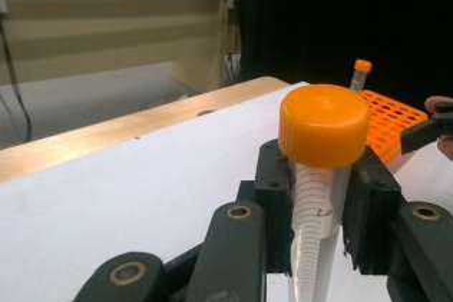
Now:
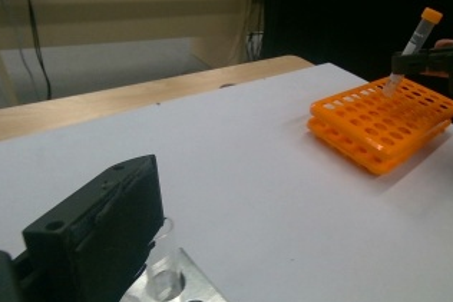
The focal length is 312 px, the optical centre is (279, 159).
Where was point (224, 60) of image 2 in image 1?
[204, 81]
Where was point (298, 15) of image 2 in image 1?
[273, 33]
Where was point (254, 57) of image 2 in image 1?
[234, 77]
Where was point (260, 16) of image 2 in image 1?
[236, 36]
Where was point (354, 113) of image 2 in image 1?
hidden
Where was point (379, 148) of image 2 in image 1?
hidden
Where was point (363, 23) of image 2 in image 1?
[336, 38]
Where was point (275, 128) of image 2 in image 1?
[253, 152]
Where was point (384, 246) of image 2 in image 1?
hidden
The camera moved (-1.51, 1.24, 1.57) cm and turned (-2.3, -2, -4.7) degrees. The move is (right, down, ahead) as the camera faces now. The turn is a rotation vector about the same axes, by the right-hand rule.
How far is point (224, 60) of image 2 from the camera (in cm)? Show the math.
Match in image 1: (204, 81)
Lens distortion: small
Without the rotation = (204, 81) rotated by (2.3, 2, 4.7) degrees = (222, 63)
Parallax in y = 63 - 60 = 3 px, too small to triangulate
Depth ≈ 200.4 cm
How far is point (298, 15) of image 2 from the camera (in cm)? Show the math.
Match in image 1: (273, 33)
Lens distortion: small
Without the rotation = (273, 33) rotated by (2.3, 2, 4.7) degrees = (295, 19)
Parallax in y = 19 - 15 = 4 px, too small to triangulate
Depth ≈ 142.9 cm
